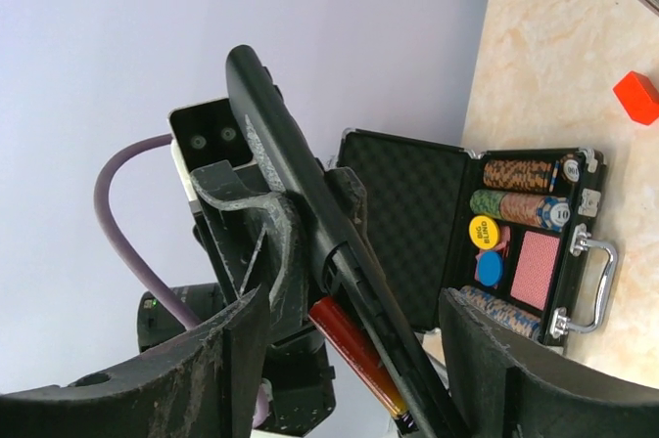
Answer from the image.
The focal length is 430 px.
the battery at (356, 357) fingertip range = 2.6 cm.
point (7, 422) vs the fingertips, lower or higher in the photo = Lower.
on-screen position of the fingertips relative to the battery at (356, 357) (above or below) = Above.
